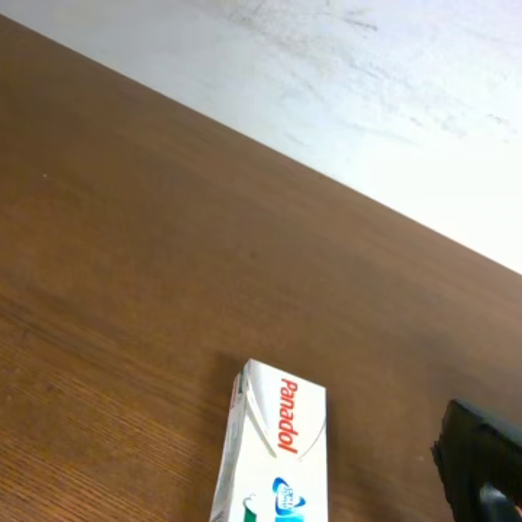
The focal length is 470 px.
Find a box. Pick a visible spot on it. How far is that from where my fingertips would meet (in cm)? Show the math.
Where the fingertips would meet: at (211, 428), depth ≈ 9.5 cm
Box: at (270, 487), depth ≈ 22.3 cm
Ahead = object depth − fingertip depth = 22.3 − 9.5 = 12.8 cm
Right of the fingertips ≈ 2.7 cm
Down from the fingertips ≈ 7.4 cm
Straight-line distance = √(ahead² + right² + down²) = √(12.8² + 2.7² + 7.4²) = 15.0 cm
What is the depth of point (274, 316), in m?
0.362
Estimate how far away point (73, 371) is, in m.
0.264
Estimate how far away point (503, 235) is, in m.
0.577
